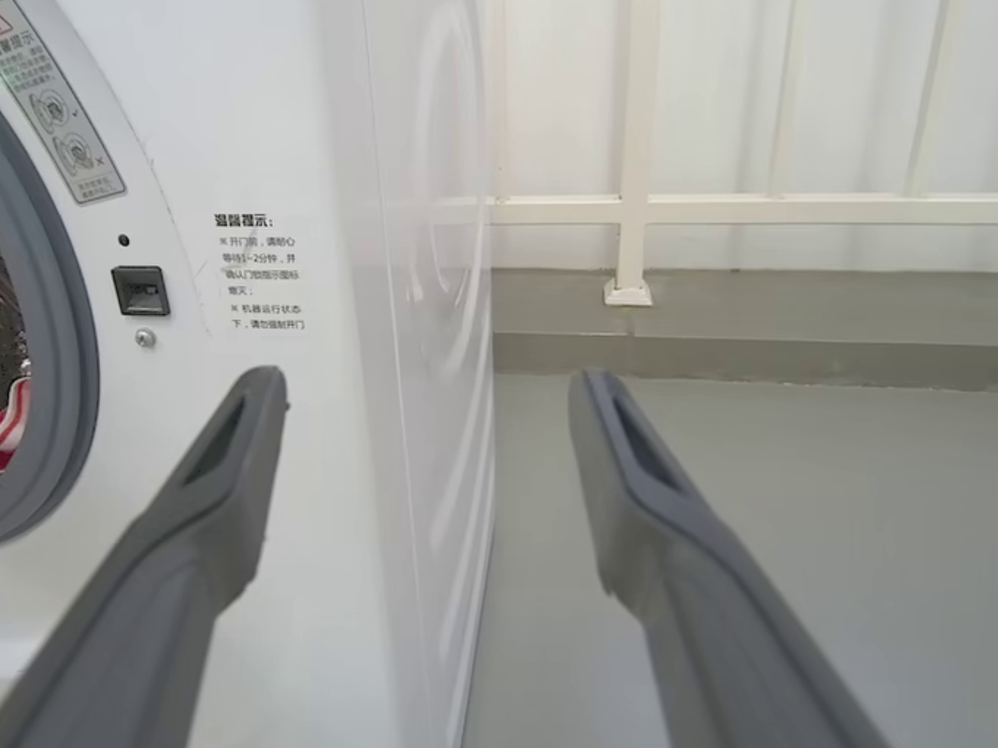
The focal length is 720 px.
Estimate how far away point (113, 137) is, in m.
0.280
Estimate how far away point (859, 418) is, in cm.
100.4
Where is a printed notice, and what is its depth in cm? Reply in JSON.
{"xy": [264, 307], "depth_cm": 27.8}
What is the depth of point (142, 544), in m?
0.075
